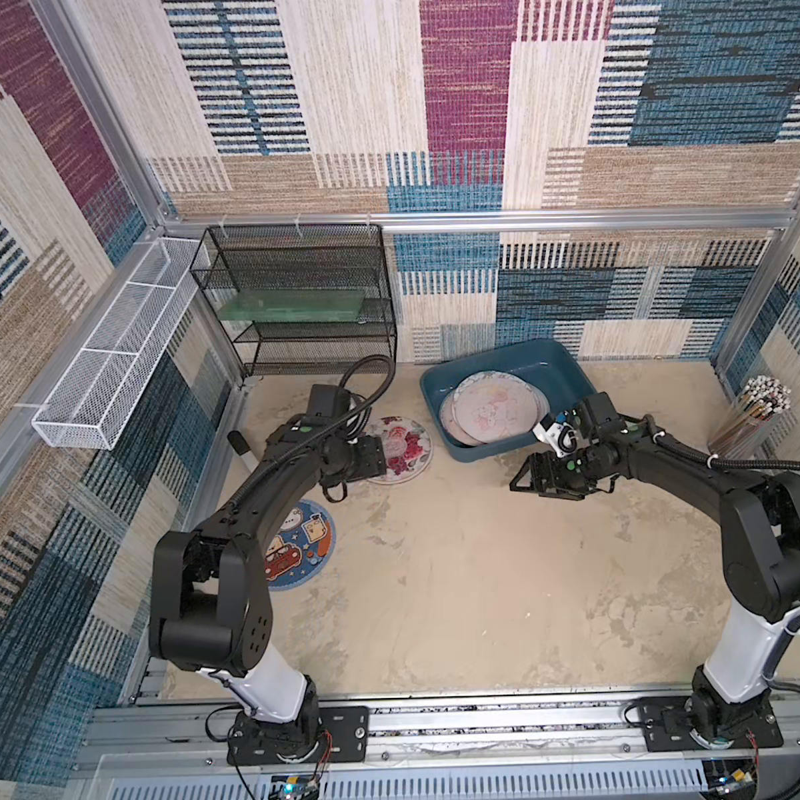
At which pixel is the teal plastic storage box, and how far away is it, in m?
(567, 385), 1.172 m
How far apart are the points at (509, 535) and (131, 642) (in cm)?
68.1
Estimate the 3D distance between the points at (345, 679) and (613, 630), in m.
0.446
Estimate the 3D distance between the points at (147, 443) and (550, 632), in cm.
78.8
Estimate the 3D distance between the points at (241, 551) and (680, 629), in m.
0.724
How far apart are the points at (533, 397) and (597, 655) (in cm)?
53.4
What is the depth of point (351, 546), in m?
0.946
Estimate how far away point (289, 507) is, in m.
0.581
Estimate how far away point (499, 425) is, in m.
1.077
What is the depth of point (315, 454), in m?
0.634
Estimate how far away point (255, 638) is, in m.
0.476
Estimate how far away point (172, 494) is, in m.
0.993
